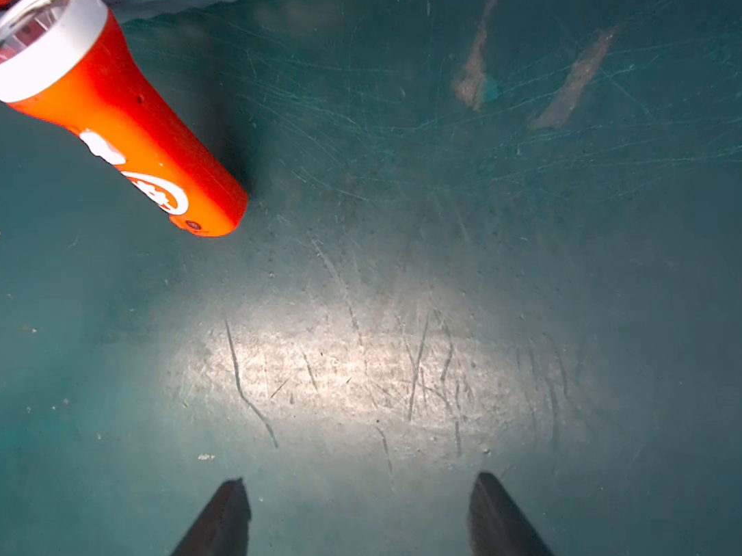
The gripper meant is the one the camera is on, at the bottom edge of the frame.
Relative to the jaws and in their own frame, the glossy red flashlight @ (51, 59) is 4.0 inches left, 2.9 inches up and 3.9 inches forward.
